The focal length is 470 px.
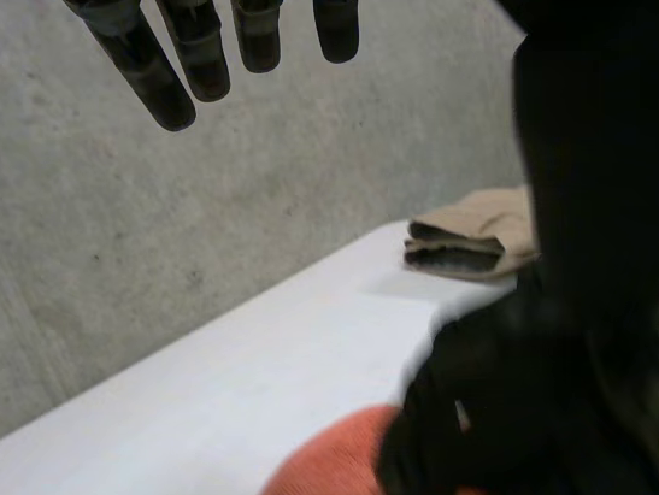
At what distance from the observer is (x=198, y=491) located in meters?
0.358

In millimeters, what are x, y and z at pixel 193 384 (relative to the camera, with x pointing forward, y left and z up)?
(534, 151, -152)

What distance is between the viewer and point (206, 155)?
0.708 metres

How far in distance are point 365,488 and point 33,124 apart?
0.562 meters

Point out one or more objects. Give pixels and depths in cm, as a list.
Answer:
- towel [325, 488]: 24.2 cm

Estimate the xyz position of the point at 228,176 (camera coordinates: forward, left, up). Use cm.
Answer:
(73.2, 15.5, 11.0)

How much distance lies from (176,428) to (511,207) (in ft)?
1.428

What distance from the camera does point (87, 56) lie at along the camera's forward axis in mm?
602

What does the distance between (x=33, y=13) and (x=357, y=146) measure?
531mm

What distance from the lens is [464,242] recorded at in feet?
1.845

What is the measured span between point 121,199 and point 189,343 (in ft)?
0.706

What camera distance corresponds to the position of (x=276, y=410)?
43.2 centimetres

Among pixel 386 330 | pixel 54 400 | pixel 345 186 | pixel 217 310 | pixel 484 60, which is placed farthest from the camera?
pixel 484 60

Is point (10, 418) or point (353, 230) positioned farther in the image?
point (353, 230)

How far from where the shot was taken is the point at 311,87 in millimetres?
827

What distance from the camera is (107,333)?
62.9 centimetres

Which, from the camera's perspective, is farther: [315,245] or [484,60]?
[484,60]

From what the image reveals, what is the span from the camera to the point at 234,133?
2.414ft
